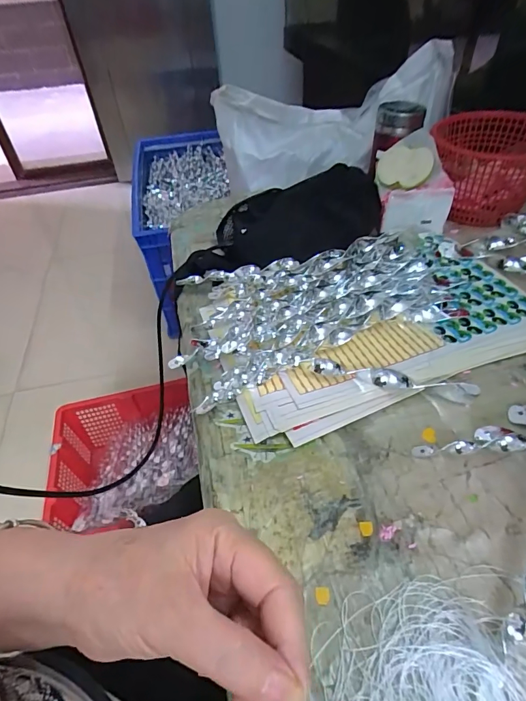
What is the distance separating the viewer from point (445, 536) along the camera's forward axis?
324mm

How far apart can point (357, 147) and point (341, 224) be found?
0.28 meters

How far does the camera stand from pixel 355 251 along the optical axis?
0.55 metres

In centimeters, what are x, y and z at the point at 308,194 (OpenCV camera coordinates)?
(6.9, -23.7, 61.9)

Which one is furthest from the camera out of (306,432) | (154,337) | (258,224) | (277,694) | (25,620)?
(154,337)

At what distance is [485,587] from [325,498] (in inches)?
5.13

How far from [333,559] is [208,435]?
6.28 inches

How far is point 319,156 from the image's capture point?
0.81 m

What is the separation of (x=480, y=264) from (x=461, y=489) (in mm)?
332

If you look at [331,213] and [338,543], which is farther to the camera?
[331,213]

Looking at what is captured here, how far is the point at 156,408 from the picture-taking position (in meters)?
1.09

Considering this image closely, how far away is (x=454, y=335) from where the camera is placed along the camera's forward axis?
1.514 ft

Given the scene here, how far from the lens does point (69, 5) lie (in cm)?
167.9

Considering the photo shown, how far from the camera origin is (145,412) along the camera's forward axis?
1.09 metres

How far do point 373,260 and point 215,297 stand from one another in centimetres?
20.3

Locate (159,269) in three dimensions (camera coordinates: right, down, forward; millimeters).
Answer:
(-313, -244, 1235)

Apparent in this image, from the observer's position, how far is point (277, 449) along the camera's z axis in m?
0.39

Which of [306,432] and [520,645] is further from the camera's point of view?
[306,432]

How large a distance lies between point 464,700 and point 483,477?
0.17 metres

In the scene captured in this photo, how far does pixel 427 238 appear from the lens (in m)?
0.61

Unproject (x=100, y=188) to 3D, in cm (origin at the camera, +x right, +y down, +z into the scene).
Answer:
(-98.2, -97.8, 246.7)

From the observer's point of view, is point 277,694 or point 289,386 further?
point 289,386

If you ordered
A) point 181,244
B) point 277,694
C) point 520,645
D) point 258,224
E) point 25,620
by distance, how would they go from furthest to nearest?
point 181,244 > point 258,224 > point 520,645 > point 25,620 > point 277,694
